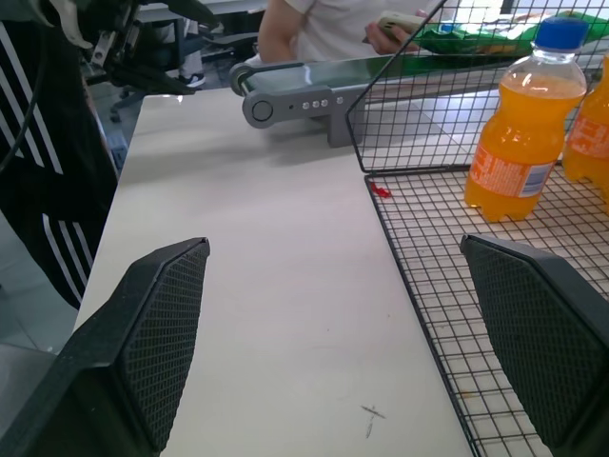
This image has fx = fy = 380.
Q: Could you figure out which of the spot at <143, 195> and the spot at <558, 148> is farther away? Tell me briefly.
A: That's the spot at <143, 195>.
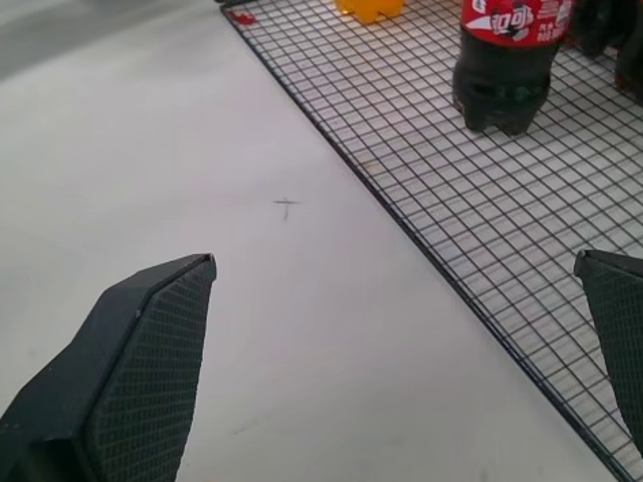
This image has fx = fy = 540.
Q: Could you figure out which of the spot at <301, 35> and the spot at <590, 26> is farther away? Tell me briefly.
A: That's the spot at <301, 35>.
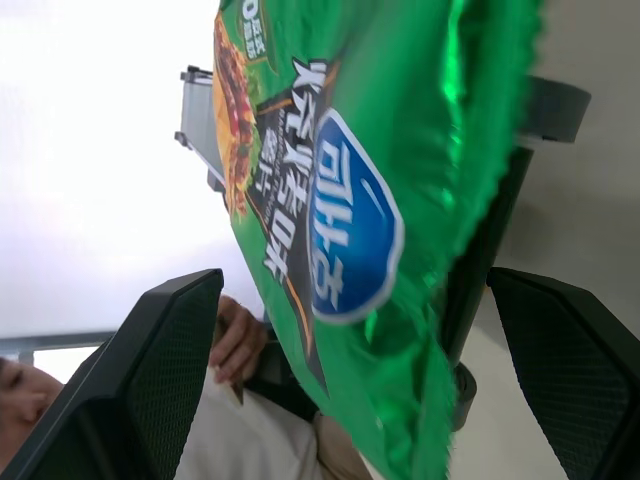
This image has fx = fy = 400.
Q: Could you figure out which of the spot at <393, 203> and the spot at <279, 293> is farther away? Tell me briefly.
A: That's the spot at <279, 293>.
